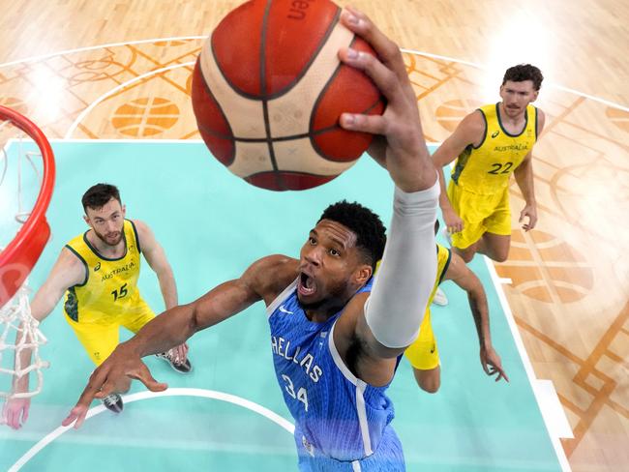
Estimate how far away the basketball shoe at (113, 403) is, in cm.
298.2
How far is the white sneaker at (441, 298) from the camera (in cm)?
374.6
